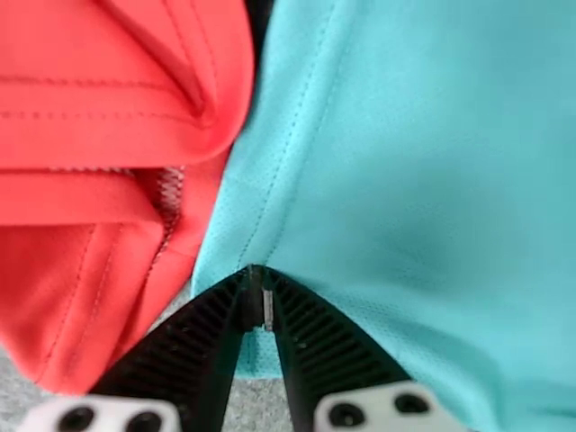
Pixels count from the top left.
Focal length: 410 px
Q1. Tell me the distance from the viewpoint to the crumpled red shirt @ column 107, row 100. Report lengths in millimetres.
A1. roughly 84mm

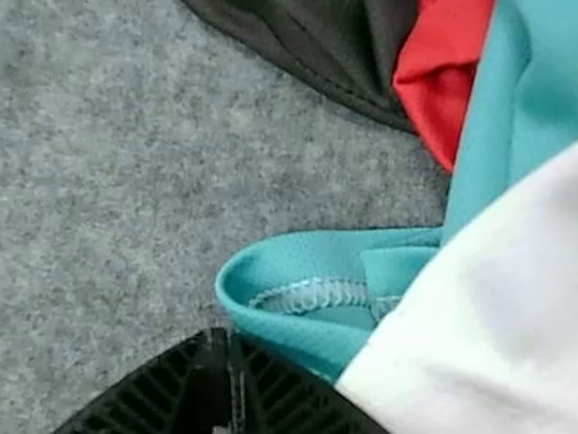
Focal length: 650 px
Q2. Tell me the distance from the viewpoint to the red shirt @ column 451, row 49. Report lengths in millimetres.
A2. roughly 132mm

